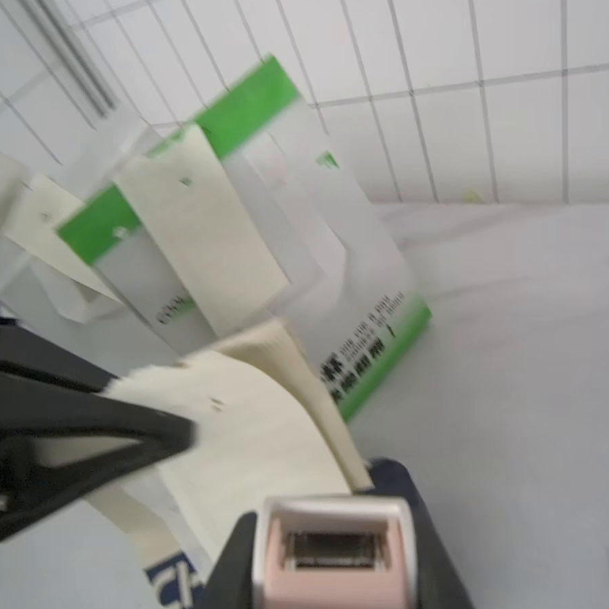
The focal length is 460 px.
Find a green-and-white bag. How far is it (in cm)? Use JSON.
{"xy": [232, 232], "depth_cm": 34.6}
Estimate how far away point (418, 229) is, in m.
0.559
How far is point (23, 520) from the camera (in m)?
0.174
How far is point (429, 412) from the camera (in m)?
0.406
